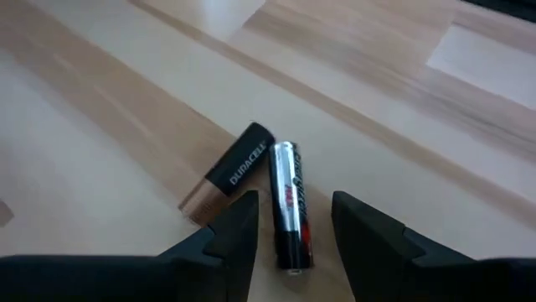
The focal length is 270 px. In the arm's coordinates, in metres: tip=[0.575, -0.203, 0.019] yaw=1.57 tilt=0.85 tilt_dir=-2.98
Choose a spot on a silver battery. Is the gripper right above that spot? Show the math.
Silver battery: at (288, 204)
Going straight down, the gripper lands at: (295, 201)
Error right in the picture ≈ -0.002 m
Error up in the picture ≈ -0.004 m
Picture right, in the arm's axes = (cos(yaw), sin(yaw)) = (cos(1.57), sin(1.57)) = (0.001, 1.000)
Picture up, in the arm's axes = (-sin(yaw), cos(yaw)) = (-1.000, 0.001)
Move = error right × picture right + error up × picture up = -0.002 × (0.001, 1.000) + (-0.004) × (-1.000, 0.001) = (0.004, -0.002) m
Target = tip + move = (0.575, -0.203) + (0.004, -0.002) = (0.579, -0.205) m
Distance to move = √(0.004² + (-0.002)²) = 0.004 m
Lined up (within 0.02 m)? 0.004 < 0.02, so yes
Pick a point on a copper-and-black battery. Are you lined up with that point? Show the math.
Copper-and-black battery: at (228, 174)
Going straight down, the gripper lands at: (295, 201)
Error right in the picture ≈ -0.025 m
Error up in the picture ≈ 0.008 m
Picture right, in the arm's axes = (cos(yaw), sin(yaw)) = (cos(1.57), sin(1.57)) = (0.001, 1.000)
Picture up, in the arm's axes = (-sin(yaw), cos(yaw)) = (-1.000, 0.001)
Move = error right × picture right + error up × picture up = -0.025 × (0.001, 1.000) + 0.008 × (-1.000, 0.001) = (-0.008, -0.025) m
Target = tip + move = (0.575, -0.203) + (-0.008, -0.025) = (0.567, -0.228) m
Distance to move = √((-0.008)² + (-0.025)²) = 0.026 m
Lined up (within 0.02 m)? 0.026 ≥ 0.02, so no
